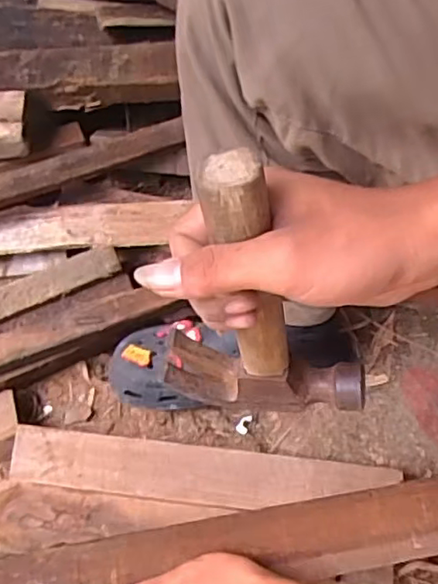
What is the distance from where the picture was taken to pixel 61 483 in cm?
62.4

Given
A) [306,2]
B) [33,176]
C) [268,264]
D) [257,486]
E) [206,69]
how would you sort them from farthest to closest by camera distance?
[33,176] → [257,486] → [206,69] → [306,2] → [268,264]

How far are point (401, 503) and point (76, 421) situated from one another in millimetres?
360

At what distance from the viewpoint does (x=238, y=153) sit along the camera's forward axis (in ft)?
0.81

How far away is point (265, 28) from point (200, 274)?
141 mm

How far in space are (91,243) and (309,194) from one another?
1.635ft

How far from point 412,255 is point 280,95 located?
12.5 cm

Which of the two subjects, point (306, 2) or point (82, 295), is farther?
point (82, 295)

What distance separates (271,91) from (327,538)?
1.197 feet

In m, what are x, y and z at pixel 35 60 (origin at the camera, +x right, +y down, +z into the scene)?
(-0.214, -0.270, 0.704)

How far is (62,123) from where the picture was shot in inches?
29.31

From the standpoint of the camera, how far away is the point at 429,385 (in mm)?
695

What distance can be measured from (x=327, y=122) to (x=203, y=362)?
0.579 feet

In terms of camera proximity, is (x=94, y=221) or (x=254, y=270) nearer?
(x=254, y=270)

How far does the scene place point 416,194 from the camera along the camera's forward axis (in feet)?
0.89

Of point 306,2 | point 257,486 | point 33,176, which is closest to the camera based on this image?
point 306,2

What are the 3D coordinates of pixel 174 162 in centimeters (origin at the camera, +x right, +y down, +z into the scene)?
(-5.4, -15.9, 74.1)

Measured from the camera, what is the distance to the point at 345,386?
38.6 centimetres

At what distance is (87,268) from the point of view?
0.70m

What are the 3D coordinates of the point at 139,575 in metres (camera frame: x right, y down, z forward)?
(-0.061, 0.219, 0.495)

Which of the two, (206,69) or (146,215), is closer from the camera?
(206,69)

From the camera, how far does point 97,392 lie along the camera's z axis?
716mm

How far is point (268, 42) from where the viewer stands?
310 mm
